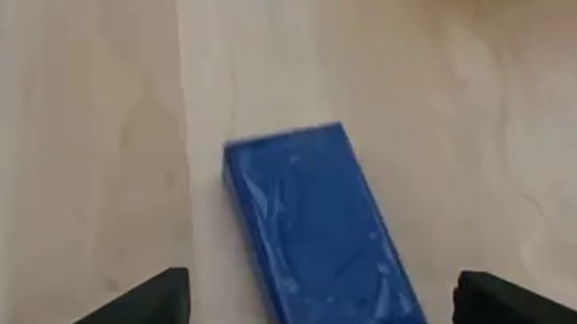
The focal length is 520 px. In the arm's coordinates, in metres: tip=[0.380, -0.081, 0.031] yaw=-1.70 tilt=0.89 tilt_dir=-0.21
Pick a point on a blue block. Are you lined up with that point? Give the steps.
Blue block: pixel (323, 245)
Spot straight below the gripper: (309, 306)
Error right in the image ≈ 0.004 m
Error up in the image ≈ 0.016 m
Image right, in the arm's axes = (cos(yaw), sin(yaw)) = (cos(-1.70), sin(-1.70)) = (-0.129, -0.992)
Image up, in the arm's axes = (-sin(yaw), cos(yaw)) = (0.992, -0.129)
Move = error right × image right + error up × image up = 0.004 × (-0.129, -0.992) + 0.016 × (0.992, -0.129) = (0.015, -0.006) m
Goal = tip + move = (0.380, -0.081) + (0.015, -0.006) = (0.395, -0.087) m
Distance to move = √(0.015² + (-0.006)²) = 0.016 m
Lined up (within 0.02 m)? 0.016 < 0.02, so yes
